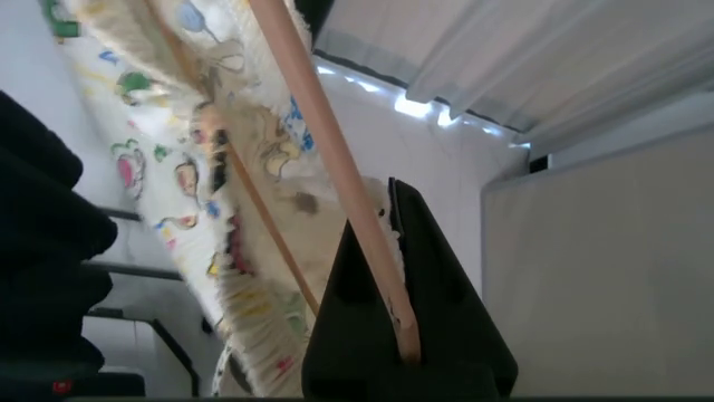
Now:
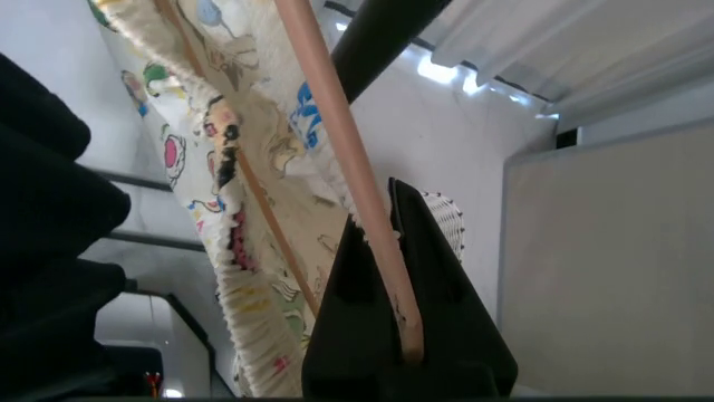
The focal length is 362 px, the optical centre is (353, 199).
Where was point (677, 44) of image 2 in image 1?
[626, 75]
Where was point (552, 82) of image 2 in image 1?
[521, 113]
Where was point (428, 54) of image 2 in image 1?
[403, 91]
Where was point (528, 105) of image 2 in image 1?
[500, 136]
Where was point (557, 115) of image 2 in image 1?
[528, 144]
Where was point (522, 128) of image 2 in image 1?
[496, 158]
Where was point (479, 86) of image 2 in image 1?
[452, 120]
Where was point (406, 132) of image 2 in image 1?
[385, 163]
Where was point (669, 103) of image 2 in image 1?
[625, 127]
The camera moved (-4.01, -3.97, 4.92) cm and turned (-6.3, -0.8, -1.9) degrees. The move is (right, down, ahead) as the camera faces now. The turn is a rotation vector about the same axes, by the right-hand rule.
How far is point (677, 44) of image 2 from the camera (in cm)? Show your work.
Match in image 1: (626, 75)
Lens distortion: too large to triangulate
Estimated depth ≈ 109.3 cm
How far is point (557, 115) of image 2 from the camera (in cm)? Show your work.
Match in image 1: (528, 144)
Lens distortion: small
Corrected for the turn = (528, 144) rotated by (6.3, 0.8, 1.9) degrees = (541, 108)
Disparity in x = 541 − 557 = -16 px
Pixels from centre = 541 − 353 = 188 px
Depth = (focal length × move right − pixels from centre × move ahead) ÷ disparity = (362 × (-4.01) − 188 × 4.92) ÷ (-16) = (-1451.62 − 924.96) ÷ (-16) = -2376.58 ÷ (-16) = 148.5 cm
